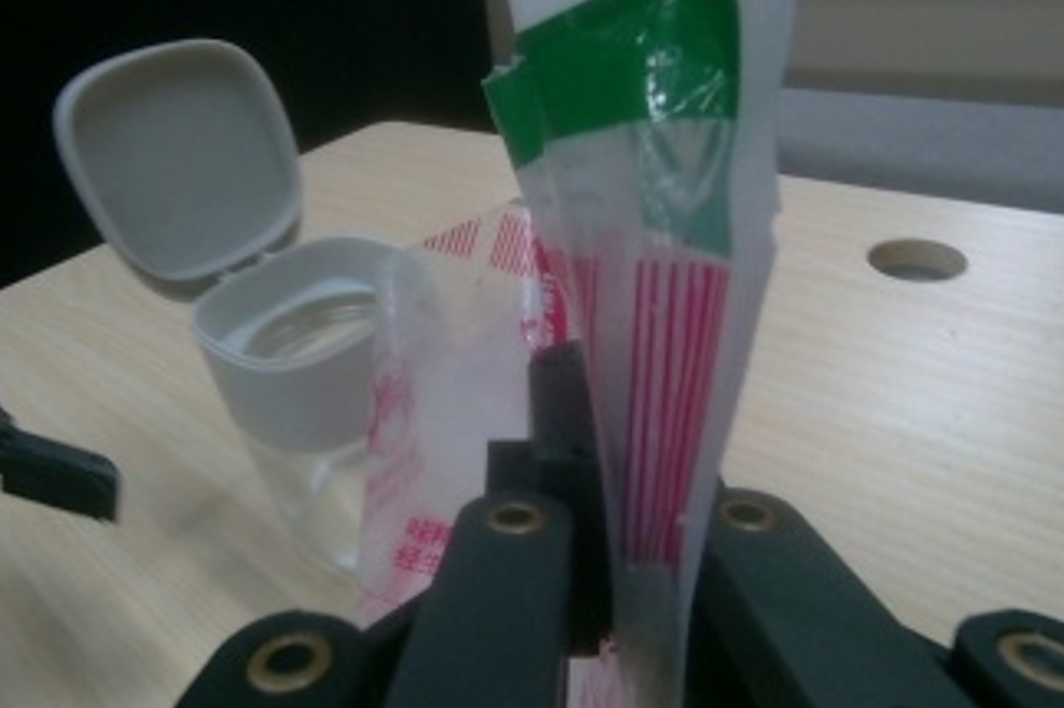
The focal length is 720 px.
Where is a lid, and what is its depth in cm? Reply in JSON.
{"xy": [172, 133], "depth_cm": 23.7}
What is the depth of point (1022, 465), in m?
0.27
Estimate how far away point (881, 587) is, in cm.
23.8
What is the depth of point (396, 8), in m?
1.23
